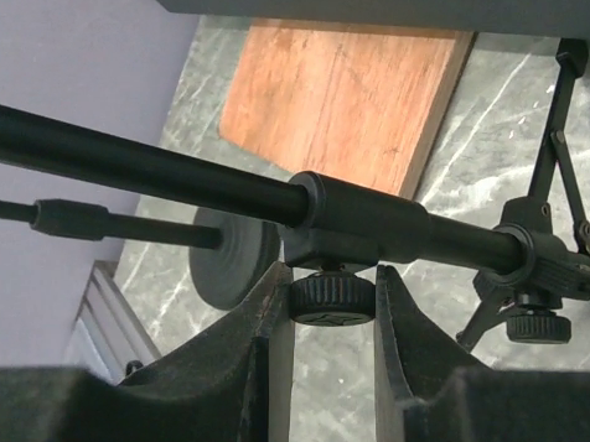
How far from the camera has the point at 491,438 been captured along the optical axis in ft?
0.11

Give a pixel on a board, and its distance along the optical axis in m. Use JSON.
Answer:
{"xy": [343, 99], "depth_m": 0.351}

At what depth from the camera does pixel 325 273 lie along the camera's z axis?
0.422 ft

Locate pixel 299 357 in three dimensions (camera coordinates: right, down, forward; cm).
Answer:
(0.4, 9.2, 36.9)

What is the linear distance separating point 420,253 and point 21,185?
1.761ft

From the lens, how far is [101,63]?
56.5cm

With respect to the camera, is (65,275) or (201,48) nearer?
(201,48)

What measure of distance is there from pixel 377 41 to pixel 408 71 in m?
0.04

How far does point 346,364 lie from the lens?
1.097 ft

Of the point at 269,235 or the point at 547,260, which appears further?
the point at 269,235

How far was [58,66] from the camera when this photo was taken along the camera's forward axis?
54.8 cm

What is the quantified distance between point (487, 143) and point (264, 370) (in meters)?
0.22

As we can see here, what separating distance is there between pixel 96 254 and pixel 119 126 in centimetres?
15.8

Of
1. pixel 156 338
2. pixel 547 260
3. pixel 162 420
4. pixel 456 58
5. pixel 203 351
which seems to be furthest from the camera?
pixel 156 338

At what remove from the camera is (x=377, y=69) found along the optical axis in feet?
1.08

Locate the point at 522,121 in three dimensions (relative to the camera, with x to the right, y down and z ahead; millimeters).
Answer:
(116, -51, 262)

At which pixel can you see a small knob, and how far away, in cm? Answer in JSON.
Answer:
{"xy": [331, 297], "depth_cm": 12.3}

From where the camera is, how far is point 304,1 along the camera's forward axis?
1.123 feet

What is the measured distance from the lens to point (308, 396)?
356 mm
